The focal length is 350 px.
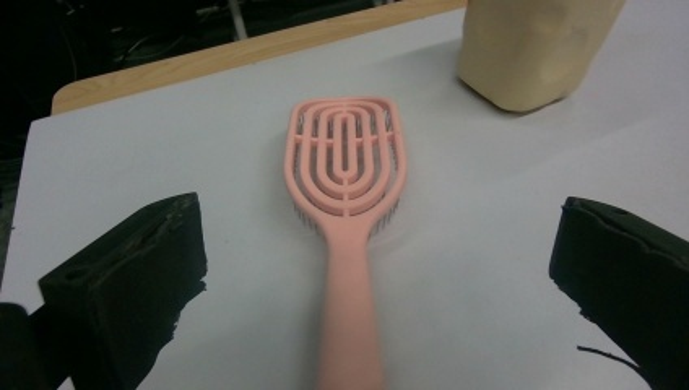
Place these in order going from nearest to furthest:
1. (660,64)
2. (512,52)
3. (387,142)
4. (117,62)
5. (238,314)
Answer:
(238,314) → (387,142) → (512,52) → (660,64) → (117,62)

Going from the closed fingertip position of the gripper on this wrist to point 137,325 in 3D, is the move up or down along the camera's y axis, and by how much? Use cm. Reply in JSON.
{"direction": "down", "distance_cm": 1.7}

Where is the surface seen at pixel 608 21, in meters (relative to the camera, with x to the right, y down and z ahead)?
(0.182, -0.120, 0.242)

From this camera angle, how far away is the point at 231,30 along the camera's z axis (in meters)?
1.59

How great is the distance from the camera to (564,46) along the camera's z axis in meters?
0.24

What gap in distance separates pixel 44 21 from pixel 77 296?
56.38 inches

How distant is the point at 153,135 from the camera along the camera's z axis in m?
0.29

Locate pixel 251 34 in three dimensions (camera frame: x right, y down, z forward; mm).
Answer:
(-441, -758, 1658)

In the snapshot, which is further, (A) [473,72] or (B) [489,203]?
(A) [473,72]

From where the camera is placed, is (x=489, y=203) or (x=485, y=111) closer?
(x=489, y=203)

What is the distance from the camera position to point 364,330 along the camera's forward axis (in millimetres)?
151

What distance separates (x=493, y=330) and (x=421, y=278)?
0.04 meters

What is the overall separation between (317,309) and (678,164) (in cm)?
26.5

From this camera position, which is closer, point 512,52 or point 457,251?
point 457,251

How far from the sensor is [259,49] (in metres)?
0.41

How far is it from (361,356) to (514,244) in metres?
0.12

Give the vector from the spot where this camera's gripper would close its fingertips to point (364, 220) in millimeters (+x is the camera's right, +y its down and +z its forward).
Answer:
(1, 6, 79)

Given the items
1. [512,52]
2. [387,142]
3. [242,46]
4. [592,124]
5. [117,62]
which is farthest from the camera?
[117,62]

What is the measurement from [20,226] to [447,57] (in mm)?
369

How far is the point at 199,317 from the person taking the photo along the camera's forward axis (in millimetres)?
187

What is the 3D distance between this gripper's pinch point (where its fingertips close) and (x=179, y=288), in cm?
6.0

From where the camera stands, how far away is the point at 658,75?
31.1 cm

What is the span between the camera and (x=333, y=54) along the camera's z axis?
0.36 meters

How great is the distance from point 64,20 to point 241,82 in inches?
49.53

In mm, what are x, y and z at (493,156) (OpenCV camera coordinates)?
(108, -28, 255)

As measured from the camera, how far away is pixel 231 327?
18.3 centimetres

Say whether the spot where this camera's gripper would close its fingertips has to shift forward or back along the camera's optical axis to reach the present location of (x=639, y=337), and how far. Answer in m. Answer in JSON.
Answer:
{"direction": "back", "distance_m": 0.048}
